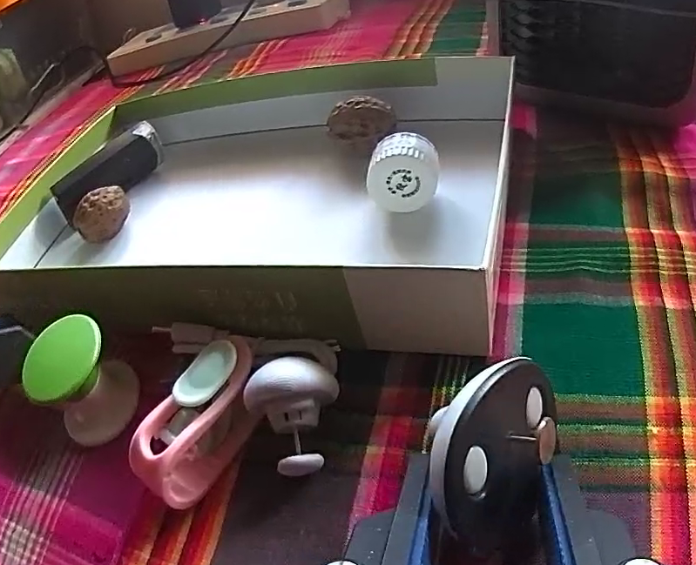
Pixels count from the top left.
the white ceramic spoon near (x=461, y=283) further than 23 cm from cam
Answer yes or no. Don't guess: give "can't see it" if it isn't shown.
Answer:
can't see it
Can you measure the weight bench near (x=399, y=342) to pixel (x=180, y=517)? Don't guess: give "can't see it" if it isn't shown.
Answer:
can't see it
Where in the image do you see a shallow green-rimmed cardboard box, and how far from the camera (in cm)? Don't guess: give "can't see it" if it isn't shown.
Answer:
(x=243, y=298), 16.0 cm
